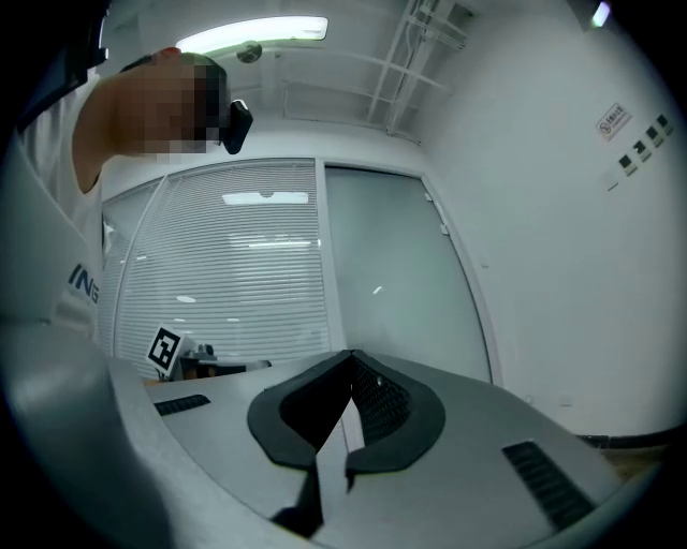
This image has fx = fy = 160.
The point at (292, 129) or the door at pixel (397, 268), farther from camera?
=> the point at (292, 129)
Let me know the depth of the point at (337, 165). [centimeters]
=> 112.0 centimetres
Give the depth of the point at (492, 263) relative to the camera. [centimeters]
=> 91.7 centimetres
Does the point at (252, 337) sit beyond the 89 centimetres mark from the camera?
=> no
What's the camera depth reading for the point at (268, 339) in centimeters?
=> 59.4 centimetres
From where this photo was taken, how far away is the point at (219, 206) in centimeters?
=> 77.6 centimetres
